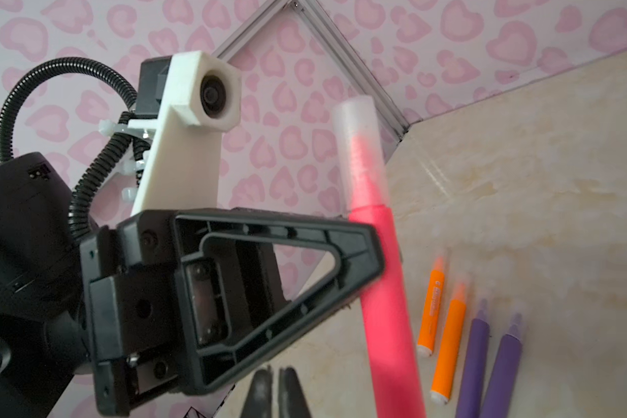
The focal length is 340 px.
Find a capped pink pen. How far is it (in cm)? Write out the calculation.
Position in the image: (387, 310)
Endpoints: (361, 302), (405, 295)
Size in the image = √((405 - 361)² + (302 - 295)²) = 45 px
Real size ≈ 1.4 cm
Depth = focal length · real size / size in the image = 340 · 1.4 / 45 = 10.6 cm
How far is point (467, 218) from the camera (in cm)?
44.5
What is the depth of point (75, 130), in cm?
59.7
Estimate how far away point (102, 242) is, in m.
0.128
